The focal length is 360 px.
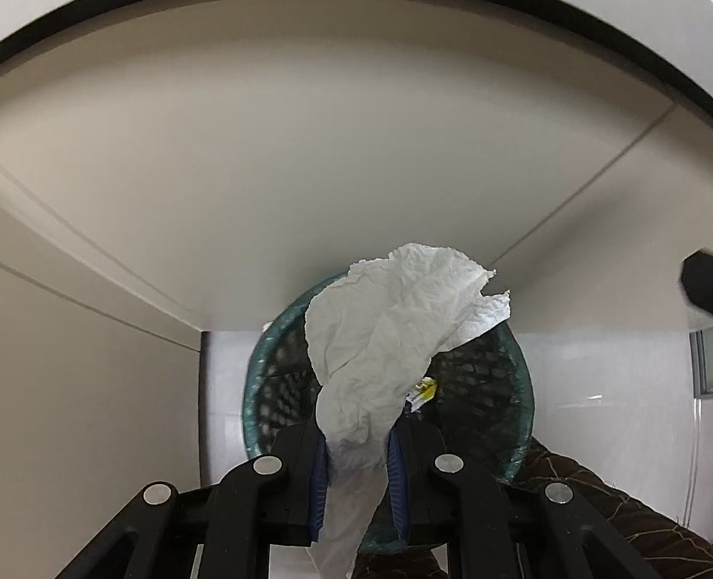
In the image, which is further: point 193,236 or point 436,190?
point 193,236

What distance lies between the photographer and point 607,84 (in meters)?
0.117

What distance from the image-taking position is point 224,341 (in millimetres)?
748

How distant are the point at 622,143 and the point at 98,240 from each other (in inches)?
15.97

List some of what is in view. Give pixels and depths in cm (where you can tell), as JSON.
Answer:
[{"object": "crumpled white paper towel", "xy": [394, 332], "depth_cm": 10.4}, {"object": "green mesh bin", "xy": [525, 396]}]

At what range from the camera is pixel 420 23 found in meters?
0.106

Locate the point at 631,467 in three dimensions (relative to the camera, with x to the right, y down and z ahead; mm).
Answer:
(850, 529, 758)

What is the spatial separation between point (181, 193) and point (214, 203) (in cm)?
2.6

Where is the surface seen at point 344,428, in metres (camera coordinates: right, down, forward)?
(-0.003, 0.038, 0.093)

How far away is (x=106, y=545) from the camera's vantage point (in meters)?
0.043

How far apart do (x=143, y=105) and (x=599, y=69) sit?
211 mm

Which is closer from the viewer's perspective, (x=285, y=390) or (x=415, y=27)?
(x=415, y=27)

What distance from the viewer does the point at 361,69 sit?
0.131 meters

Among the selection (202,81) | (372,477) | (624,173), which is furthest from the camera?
(624,173)

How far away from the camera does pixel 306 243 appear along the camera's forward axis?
0.305 metres

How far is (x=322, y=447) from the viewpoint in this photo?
0.086 meters

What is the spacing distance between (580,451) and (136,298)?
1063 millimetres

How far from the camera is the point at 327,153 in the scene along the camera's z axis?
0.618 feet
